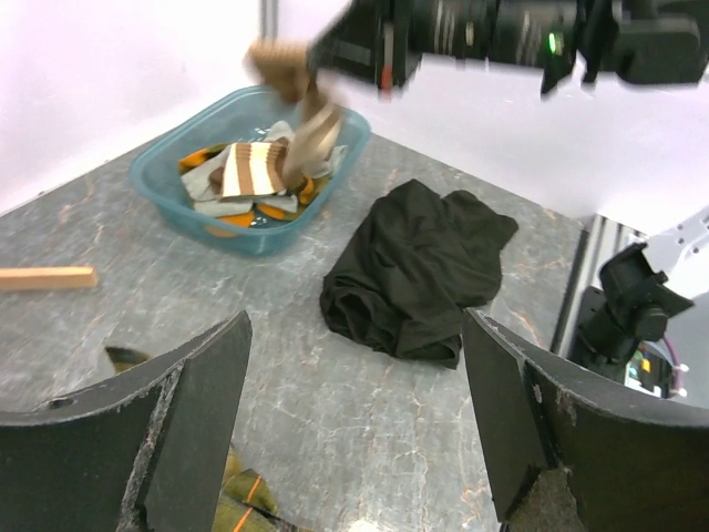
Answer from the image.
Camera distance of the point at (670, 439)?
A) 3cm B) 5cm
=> B
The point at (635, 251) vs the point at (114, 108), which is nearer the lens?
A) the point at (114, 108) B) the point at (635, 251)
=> B
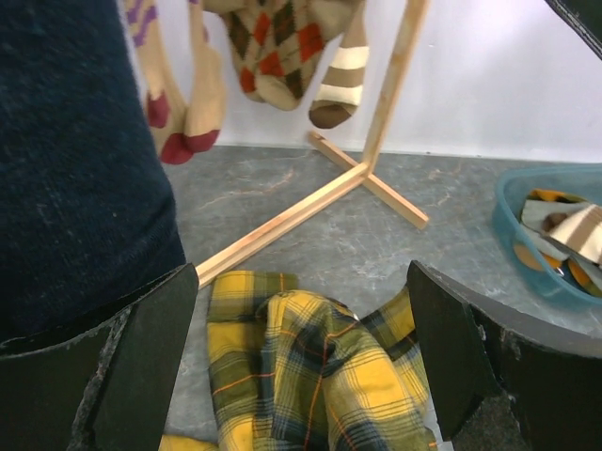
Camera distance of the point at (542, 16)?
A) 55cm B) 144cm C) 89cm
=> A
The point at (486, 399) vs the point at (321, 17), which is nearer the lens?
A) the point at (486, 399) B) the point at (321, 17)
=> A
